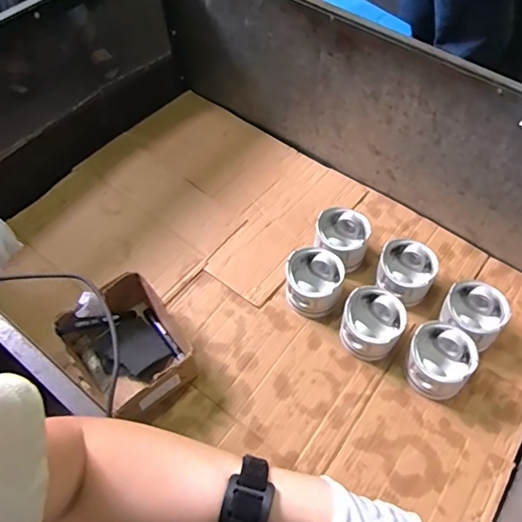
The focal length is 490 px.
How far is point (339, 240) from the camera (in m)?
0.930
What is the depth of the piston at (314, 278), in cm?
90.6
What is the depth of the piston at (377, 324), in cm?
85.7
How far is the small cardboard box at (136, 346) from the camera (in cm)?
82.1
